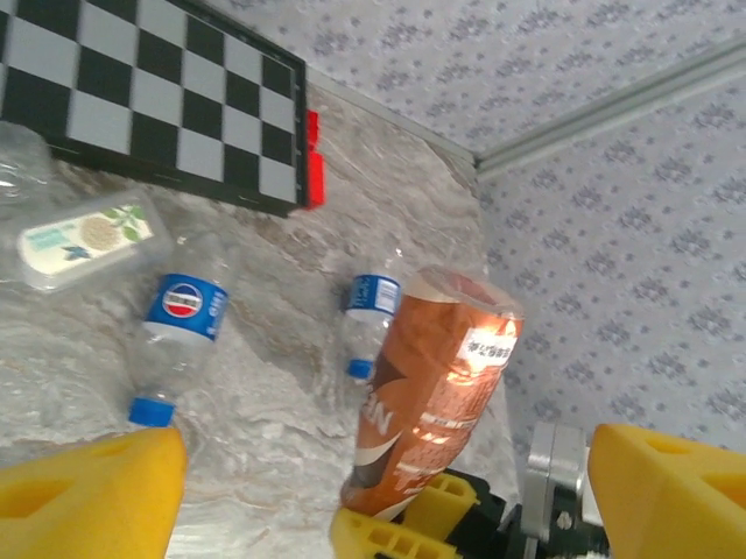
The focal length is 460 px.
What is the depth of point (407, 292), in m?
0.200
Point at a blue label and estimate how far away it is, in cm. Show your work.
Location: (190, 303)
Endpoints: (156, 295), (222, 314)
Span in pixels = √((222 - 156)² + (314 - 295)²) = 69 px
Physical span ≈ 5.1 cm
Depth = focal length × physical span / span in pixels = 460 × 5.1 / 69 = 34.0 cm
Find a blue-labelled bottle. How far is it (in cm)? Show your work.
Location: (169, 352)
Endpoints: (138, 422), (220, 236)
Span in pixels = √((220 - 138)² + (422 - 236)²) = 203 px
Physical span ≈ 15.4 cm
Depth = focal length × physical span / span in pixels = 460 × 15.4 / 203 = 34.9 cm
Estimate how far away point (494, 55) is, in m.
0.623
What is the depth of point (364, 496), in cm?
22.8
